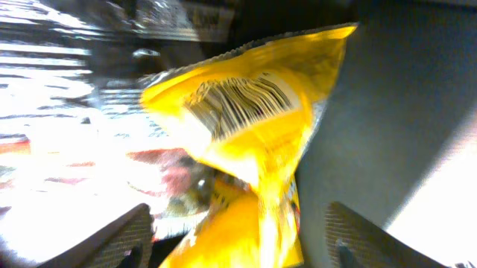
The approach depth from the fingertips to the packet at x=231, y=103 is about 1.8 cm.
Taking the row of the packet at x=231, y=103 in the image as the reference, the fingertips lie below it.
